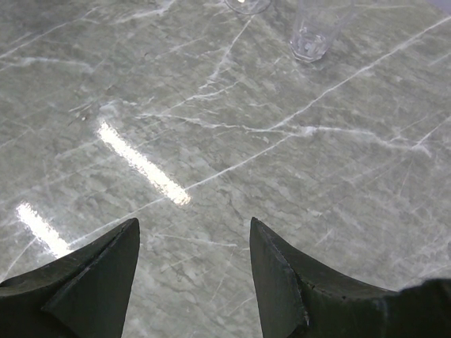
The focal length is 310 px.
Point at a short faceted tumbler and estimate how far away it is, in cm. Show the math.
Location: (320, 21)
Edges: (294, 23), (338, 32)
Apparent size = sqrt((338 - 294)^2 + (32 - 23)^2) = 45 px
Real size ≈ 6.3 cm
Depth = focal length * real size / apparent size = 310 * 6.3 / 45 = 43.4 cm
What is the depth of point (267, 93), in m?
0.400
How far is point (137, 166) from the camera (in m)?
0.377
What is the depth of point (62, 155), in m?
0.381
